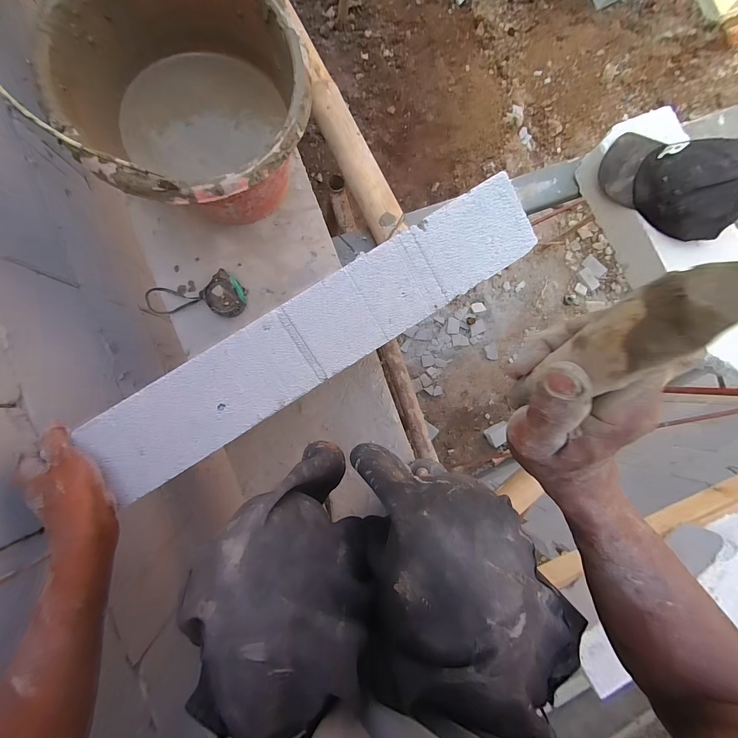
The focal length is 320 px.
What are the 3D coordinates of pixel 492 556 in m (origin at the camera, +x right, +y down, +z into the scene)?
(0.077, 0.116, 0.196)

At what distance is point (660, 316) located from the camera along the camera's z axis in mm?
106

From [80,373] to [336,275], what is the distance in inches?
19.60

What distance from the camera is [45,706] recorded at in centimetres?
24.1

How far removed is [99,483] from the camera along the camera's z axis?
1.043 feet

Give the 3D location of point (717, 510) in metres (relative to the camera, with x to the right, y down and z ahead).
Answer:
(0.801, 0.325, 0.727)

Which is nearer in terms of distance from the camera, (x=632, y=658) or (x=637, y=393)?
(x=637, y=393)

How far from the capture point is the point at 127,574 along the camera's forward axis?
47.4cm

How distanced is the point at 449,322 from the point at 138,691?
8.445 ft

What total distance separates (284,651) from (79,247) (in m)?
0.836

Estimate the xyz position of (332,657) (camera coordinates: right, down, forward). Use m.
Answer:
(-0.023, 0.182, 0.199)

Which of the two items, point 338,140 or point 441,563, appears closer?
point 441,563

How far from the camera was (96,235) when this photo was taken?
2.361 feet

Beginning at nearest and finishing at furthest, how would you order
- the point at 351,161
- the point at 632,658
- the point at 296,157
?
1. the point at 632,658
2. the point at 296,157
3. the point at 351,161

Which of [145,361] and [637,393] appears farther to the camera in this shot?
[145,361]

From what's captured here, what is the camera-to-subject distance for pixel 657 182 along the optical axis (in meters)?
0.638

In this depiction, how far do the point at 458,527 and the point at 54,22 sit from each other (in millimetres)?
649

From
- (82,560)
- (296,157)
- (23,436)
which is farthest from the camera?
(296,157)

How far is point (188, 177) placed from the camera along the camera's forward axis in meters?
0.424

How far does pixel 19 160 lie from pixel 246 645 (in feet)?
2.974

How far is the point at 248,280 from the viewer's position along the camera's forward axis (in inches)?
21.76

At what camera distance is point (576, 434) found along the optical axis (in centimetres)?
16.8

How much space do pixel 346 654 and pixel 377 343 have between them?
0.897ft
